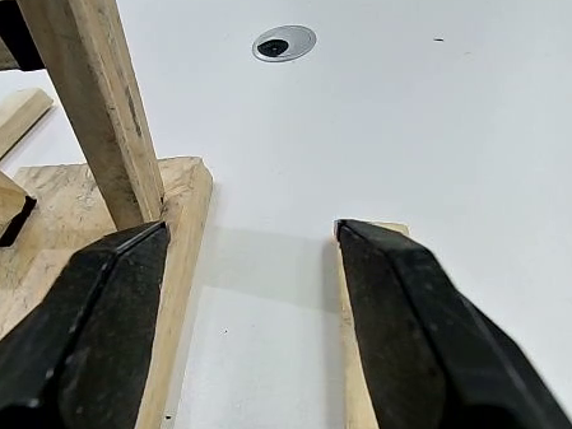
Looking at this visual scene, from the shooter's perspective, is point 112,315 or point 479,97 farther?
point 479,97

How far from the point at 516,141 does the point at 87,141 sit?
23.8 cm

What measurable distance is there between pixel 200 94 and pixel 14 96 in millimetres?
172

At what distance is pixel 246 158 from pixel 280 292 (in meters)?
0.105

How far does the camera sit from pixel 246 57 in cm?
34.8

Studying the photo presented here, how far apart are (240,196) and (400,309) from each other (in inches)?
7.42

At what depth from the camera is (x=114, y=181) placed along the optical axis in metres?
0.173

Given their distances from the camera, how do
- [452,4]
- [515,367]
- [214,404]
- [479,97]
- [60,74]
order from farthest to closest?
[452,4] > [479,97] > [214,404] > [60,74] > [515,367]

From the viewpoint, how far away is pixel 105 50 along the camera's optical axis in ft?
0.444

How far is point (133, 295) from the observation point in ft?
0.253

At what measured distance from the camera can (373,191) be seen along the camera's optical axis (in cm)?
23.4

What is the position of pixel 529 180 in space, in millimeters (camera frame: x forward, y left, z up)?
(225, -134, 19)

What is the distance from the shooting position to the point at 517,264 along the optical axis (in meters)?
0.198

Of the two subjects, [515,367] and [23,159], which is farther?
[23,159]

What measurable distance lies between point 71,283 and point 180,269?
0.139 meters

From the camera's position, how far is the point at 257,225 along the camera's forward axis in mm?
231

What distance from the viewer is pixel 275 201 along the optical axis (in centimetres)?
24.0

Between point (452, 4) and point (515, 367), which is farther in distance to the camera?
point (452, 4)

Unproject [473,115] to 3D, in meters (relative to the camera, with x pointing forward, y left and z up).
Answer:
(0.261, -0.121, 0.065)

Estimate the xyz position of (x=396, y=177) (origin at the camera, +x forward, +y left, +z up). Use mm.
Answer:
(238, -66, 22)

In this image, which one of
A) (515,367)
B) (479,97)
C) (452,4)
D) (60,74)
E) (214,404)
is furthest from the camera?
(452,4)

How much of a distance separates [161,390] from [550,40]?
1.139 ft

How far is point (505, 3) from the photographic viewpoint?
33.3 cm
